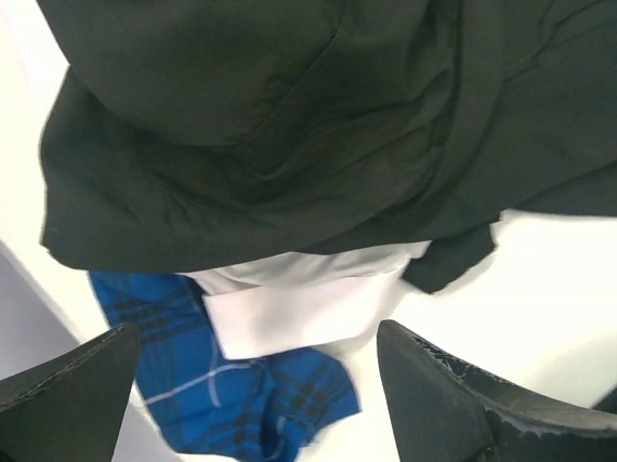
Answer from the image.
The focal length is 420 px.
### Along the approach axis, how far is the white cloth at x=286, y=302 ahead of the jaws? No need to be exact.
8 centimetres

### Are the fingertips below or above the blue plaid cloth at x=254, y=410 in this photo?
above

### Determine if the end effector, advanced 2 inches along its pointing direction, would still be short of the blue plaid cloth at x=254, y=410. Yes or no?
no

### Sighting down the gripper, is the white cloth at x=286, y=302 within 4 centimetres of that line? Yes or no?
no

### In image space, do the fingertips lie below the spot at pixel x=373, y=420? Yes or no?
no

